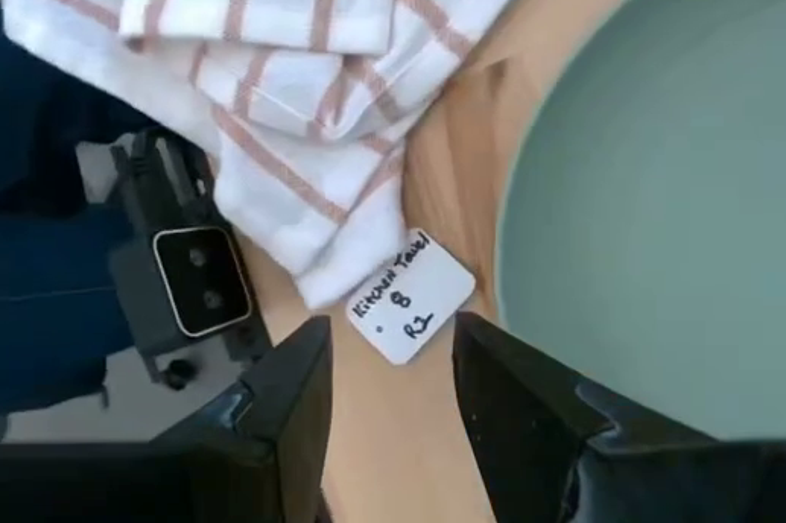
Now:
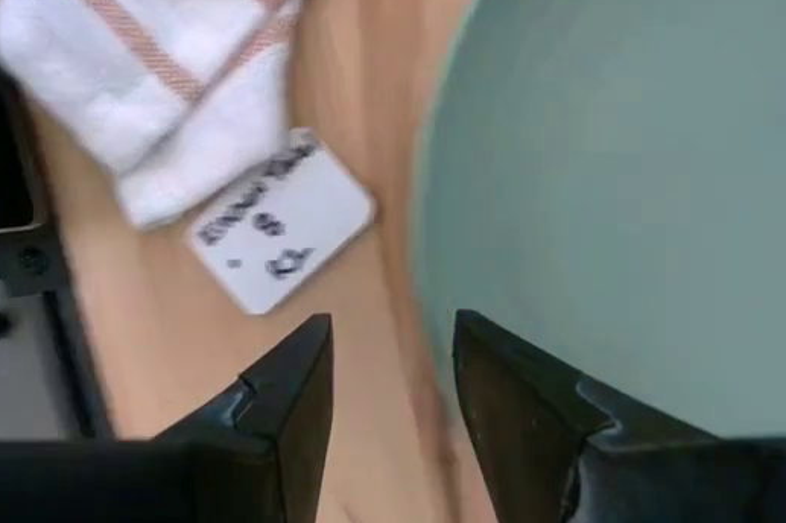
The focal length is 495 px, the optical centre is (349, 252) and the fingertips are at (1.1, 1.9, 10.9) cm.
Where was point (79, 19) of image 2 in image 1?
[264, 180]
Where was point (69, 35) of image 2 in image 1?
[259, 192]
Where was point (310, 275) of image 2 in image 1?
[435, 334]
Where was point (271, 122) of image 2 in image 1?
[394, 228]
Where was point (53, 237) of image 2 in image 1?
[258, 318]
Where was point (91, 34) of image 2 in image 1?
[272, 188]
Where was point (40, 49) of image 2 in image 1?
[243, 203]
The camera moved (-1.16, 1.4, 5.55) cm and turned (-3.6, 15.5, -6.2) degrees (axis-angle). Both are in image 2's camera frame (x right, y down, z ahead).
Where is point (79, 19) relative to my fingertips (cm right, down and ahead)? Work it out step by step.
Same point in image 1: (264, 180)
Lens distortion: small
With the camera's turn undone = (264, 180) rotated by (3.6, -15.5, 6.2) degrees = (125, 123)
Shift in y = 123 − 19 = 104 px
Pixels from centre = 123 − 252 = -129 px
Depth = (focal length × move down − pixels from centre × move ahead) ÷ shift = (495 × 1.4 − (-129) × 5.55) ÷ 104 = (693 − (-715.95)) ÷ 104 = 1408.95 ÷ 104 = 13.5 cm
Right of the camera = (x − centre x) × depth ÷ focal length = (79 − 349) × 13.5 ÷ 495 = -7.4 cm
Down from the camera = (y − centre y) × depth ÷ focal length = (19 − 252) × 13.5 ÷ 495 = -6.4 cm
Offset = (right, down, depth) − fingertips = (-7.4, -6.4, 13.5) − (1.1, 1.9, 10.9) = (-8.5, -8.3, 2.6) cm
Between the fingers? no
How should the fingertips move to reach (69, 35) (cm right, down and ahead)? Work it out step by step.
Same point in image 1: (259, 192)
Lens distortion: small
With the camera's turn undone = (259, 192) rotated by (3.6, -15.5, 6.2) degrees = (118, 135)
Shift in y = 135 − 35 = 100 px
Pixels from centre = 135 − 252 = -117 px
Depth = (focal length × move down − pixels from centre × move ahead) ÷ shift = (495 × 1.4 − (-117) × 5.55) ÷ 100 = (693 − (-649.35)) ÷ 100 = 1342.35 ÷ 100 = 13.4 cm
Right of the camera = (x − centre x) × depth ÷ focal length = (69 − 349) × 13.4 ÷ 495 = -7.6 cm
Down from the camera = (y − centre y) × depth ÷ focal length = (35 − 252) × 13.4 ÷ 495 = -5.9 cm
Offset = (right, down, depth) − fingertips = (-7.6, -5.9, 13.4) − (1.1, 1.9, 10.9) = (-8.7, -7.8, 2.5) cm
Between the fingers? no
